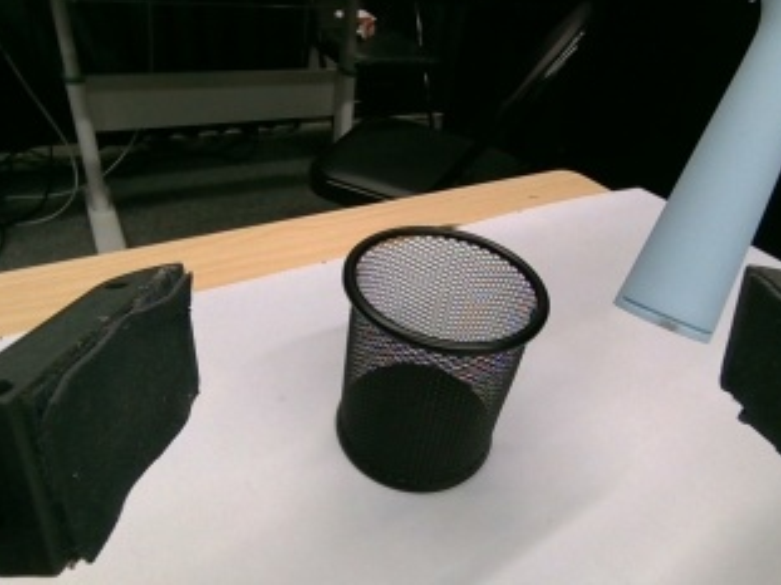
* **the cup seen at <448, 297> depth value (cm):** 29
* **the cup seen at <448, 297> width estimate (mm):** 75
